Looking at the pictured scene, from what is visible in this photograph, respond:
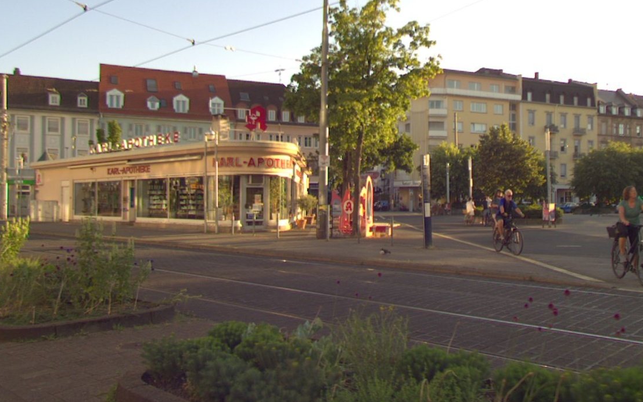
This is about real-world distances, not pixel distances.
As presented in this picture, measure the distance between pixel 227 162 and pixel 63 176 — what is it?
17788 mm

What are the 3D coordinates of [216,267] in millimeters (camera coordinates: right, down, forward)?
(-2379, 1478, 13545)

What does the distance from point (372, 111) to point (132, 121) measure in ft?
169

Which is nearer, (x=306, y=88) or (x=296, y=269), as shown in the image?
(x=296, y=269)

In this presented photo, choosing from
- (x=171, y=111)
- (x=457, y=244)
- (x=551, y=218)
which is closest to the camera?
(x=457, y=244)

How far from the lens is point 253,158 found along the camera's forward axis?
26549mm

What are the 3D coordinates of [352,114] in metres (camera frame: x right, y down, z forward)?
(1.20, -3.20, 21.94)

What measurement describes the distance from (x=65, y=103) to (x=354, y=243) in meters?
57.0

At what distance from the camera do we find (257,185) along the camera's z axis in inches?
1063

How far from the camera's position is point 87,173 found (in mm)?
36527

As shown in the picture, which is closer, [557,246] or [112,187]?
[557,246]

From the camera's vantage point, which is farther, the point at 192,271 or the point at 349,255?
the point at 349,255

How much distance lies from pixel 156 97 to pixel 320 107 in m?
54.8

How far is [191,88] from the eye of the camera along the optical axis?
75.3 m

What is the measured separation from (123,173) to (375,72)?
16746 millimetres

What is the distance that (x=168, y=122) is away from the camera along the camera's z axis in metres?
70.1

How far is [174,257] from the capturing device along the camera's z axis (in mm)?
16271

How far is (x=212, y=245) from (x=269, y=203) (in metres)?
6.79

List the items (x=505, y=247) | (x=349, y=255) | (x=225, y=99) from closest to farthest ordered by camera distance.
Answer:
(x=349, y=255), (x=505, y=247), (x=225, y=99)

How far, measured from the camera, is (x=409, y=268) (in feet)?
40.6

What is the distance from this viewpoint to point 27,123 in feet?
214

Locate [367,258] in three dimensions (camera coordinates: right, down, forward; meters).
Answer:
(1.25, 1.50, 15.68)

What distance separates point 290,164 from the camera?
28.1 metres
